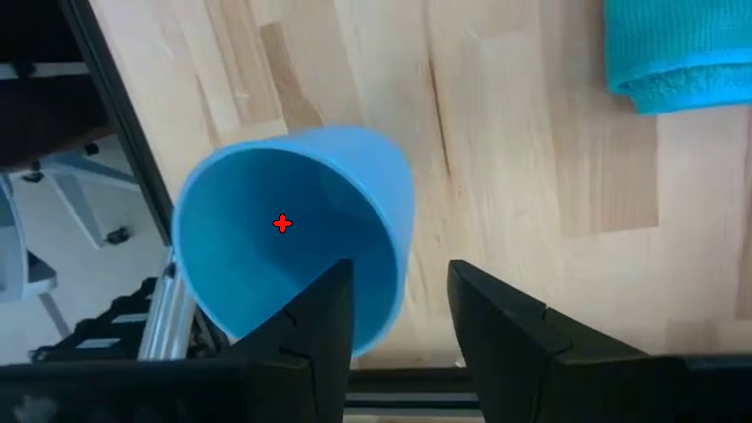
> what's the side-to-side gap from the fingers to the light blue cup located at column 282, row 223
5.1cm left
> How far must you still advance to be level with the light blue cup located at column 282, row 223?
Approx. 5.8cm
